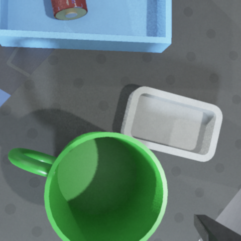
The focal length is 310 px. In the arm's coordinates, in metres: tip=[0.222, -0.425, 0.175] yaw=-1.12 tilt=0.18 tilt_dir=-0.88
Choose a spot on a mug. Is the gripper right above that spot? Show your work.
Mug: pixel (100, 187)
Spot straight below the gripper: (85, 176)
Offset right in the image: about 0.015 m
Offset up in the image: about -0.011 m
Image right, in the arm's axes = (cos(yaw), sin(yaw)) = (cos(-1.12), sin(-1.12)) = (0.436, -0.900)
Image up, in the arm's axes = (-sin(yaw), cos(yaw)) = (0.900, 0.436)
Move = offset right * image right + offset up * image up = 0.015 * (0.436, -0.900) + (-0.011) * (0.900, 0.436) = (-0.003, -0.018) m
Target = tip + move = (0.222, -0.425) + (-0.003, -0.018) = (0.219, -0.443) m
Length of the move = sqrt((-0.003)^2 + (-0.018)^2) = 0.018 m
Lined up (within 0.02 m)? 0.018 < 0.02, so yes
